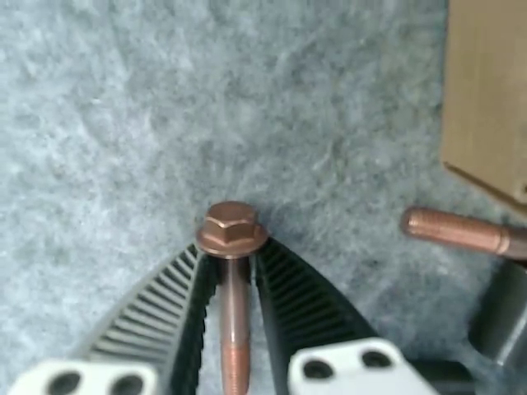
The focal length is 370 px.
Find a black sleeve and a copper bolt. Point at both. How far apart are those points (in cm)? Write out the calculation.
Black sleeve: pixel (502, 317), depth ≈ 11.6 cm
Copper bolt: pixel (231, 232), depth ≈ 10.4 cm
Gap across the image ≈ 8.8 cm
Depth gap = 11.6 − 10.4 = 1.2 cm
Distance = √(gap across the image² + depth gap²) = √(8.8² + 1.2²) = 8.9 cm
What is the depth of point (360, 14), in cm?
10.1
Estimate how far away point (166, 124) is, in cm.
11.0
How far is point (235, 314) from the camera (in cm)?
11.4
